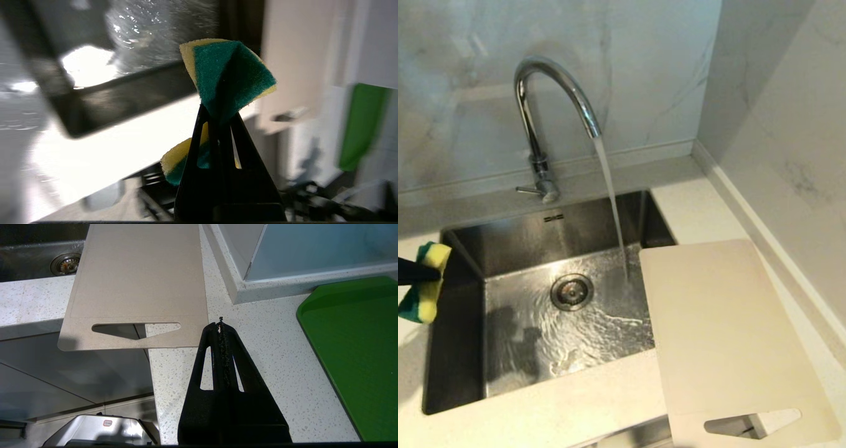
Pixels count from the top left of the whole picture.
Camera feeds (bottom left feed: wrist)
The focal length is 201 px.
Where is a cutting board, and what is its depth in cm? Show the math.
Location: (139, 283)
Edges: (72, 287), (204, 287)
Apparent size = 204 - 72 = 132 px
True size ≈ 24.9 cm
Distance from the camera = focal length * true size / apparent size = 201 * 24.9 / 132 = 37.9 cm
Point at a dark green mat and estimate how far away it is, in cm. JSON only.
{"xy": [357, 348], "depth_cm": 35.1}
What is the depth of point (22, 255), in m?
0.693
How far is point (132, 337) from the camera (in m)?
0.351
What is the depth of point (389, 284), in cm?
40.7
